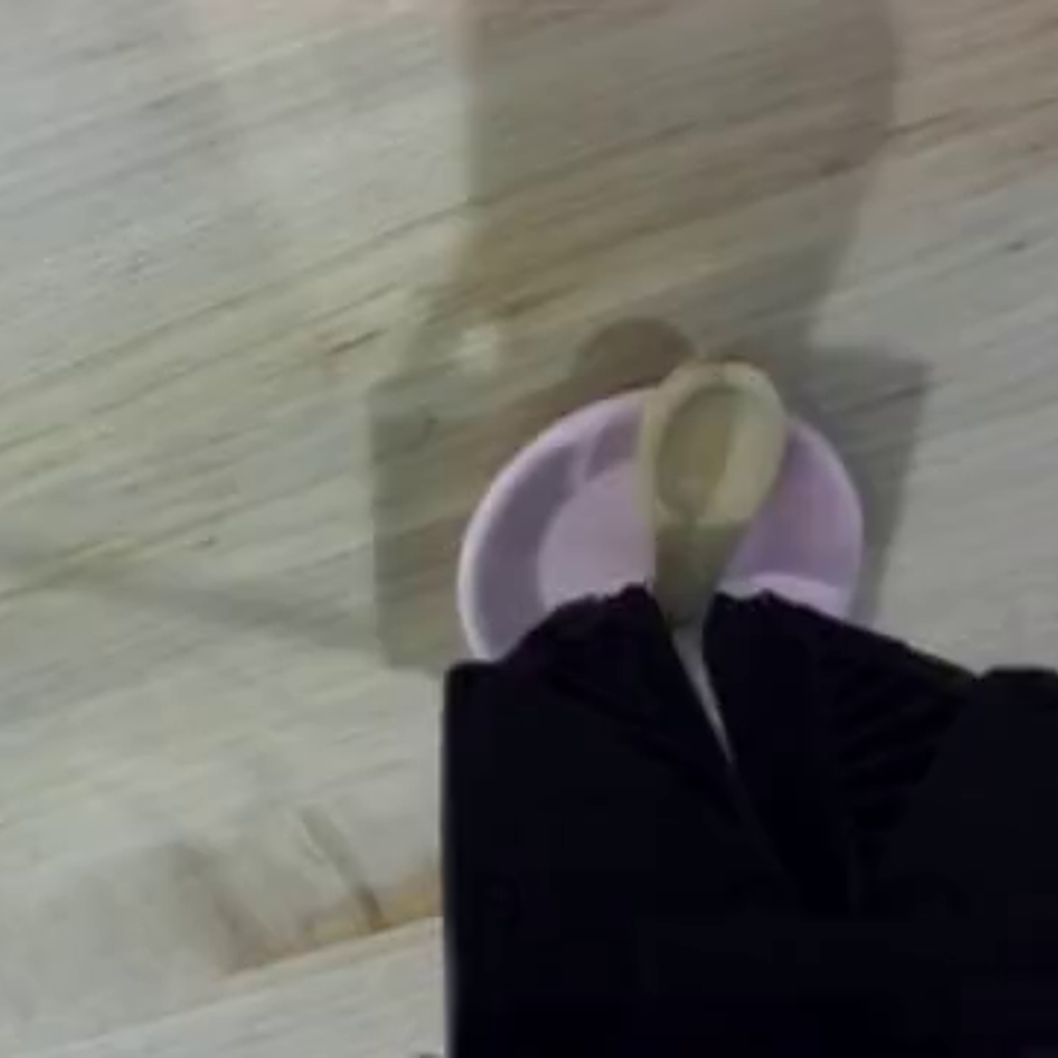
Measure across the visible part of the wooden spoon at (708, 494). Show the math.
True size ≈ 2.2 cm
Edges: (639, 483), (761, 503)
Size in pixels = sqrt((761 - 639)^2 + (503 - 483)^2) = 124 px
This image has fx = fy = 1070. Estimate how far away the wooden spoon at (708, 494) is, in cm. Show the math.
Depth = focal length * true size / size in pixels = 1070 * 2.2 / 124 = 19.0 cm
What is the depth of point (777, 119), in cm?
18.0
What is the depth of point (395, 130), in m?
0.176
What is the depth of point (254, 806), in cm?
24.3
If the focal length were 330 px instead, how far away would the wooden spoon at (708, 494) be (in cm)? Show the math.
Depth = focal length * true size / size in pixels = 330 * 2.2 / 124 = 5.9 cm
